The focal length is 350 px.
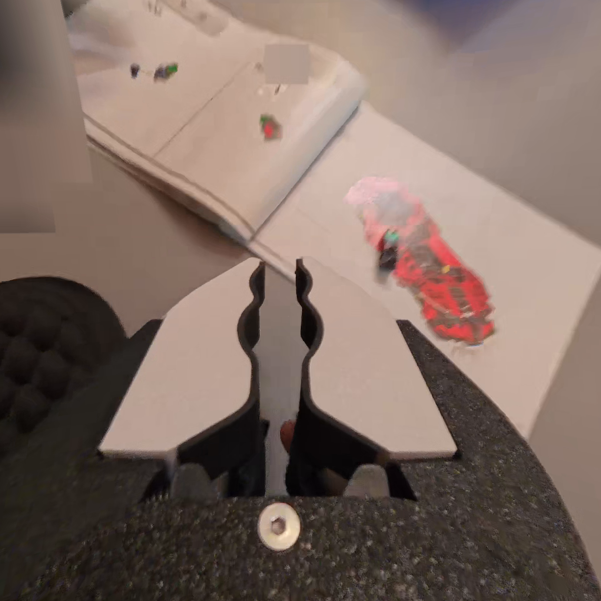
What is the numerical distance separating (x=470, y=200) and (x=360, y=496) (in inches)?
8.36

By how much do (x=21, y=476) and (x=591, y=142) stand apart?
33.5 cm

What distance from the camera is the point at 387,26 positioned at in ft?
0.815

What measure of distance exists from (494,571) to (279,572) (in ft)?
0.093

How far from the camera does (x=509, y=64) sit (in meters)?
0.252

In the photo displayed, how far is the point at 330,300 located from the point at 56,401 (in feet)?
0.429

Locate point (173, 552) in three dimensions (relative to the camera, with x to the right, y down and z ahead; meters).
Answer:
(-0.017, 0.034, 0.048)

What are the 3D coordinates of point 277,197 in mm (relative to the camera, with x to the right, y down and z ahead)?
(-14, -59, 194)

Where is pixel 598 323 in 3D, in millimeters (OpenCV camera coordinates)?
(170, 12, 210)

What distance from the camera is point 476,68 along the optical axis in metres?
0.247

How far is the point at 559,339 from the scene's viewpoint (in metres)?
0.205

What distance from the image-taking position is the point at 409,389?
7.8 centimetres

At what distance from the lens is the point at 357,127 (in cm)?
22.4

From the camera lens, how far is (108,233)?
19.0cm

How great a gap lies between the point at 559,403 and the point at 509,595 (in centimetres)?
18.6

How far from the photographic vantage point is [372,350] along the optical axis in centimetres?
8.8

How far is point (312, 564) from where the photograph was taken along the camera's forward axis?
4.8 centimetres
